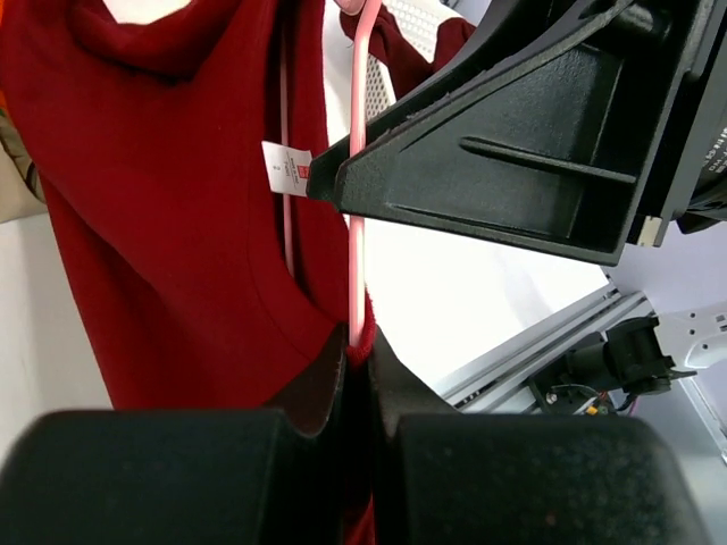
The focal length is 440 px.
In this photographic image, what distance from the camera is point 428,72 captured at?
60.7cm

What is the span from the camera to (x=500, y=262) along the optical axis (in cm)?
65.3

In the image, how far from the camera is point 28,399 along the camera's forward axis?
1.042ft

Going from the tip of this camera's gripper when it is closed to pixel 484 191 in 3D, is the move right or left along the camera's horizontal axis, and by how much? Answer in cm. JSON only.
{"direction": "right", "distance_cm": 3.4}

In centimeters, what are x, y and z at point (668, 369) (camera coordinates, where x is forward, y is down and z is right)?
(49.2, 10.5, 34.1)

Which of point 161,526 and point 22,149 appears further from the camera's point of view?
point 22,149

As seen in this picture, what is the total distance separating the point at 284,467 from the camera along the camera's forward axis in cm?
3.9

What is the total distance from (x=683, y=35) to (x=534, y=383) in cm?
52.1

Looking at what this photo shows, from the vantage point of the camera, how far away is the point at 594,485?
30 mm

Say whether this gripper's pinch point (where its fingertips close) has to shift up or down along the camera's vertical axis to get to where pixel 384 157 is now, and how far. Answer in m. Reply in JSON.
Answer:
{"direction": "up", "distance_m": 0.049}

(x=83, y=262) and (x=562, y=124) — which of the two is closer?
(x=562, y=124)

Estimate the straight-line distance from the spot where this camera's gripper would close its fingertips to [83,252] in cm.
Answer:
24.6

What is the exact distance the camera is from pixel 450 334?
54.7 centimetres

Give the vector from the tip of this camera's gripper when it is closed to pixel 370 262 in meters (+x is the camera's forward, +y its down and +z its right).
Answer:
(0.380, -0.036, 0.009)

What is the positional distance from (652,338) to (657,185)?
46.8 centimetres

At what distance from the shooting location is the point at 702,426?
738 millimetres

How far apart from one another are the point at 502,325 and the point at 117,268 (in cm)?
47.2

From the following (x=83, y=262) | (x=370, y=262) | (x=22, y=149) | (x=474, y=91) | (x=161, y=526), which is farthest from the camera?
(x=370, y=262)

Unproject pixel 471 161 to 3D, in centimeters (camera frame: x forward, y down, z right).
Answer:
(11.7, -3.0, 2.8)

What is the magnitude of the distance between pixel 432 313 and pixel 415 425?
1.697 ft

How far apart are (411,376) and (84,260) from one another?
0.29 meters

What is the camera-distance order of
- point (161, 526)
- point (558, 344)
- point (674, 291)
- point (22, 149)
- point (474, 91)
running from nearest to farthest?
1. point (161, 526)
2. point (474, 91)
3. point (22, 149)
4. point (558, 344)
5. point (674, 291)

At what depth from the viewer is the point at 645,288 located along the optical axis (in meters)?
0.82

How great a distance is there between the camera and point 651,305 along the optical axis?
0.82m

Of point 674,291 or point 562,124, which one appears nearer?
point 562,124

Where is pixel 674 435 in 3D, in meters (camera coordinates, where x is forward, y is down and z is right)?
(0.689, 0.250, 0.486)

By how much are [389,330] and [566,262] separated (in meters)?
0.40
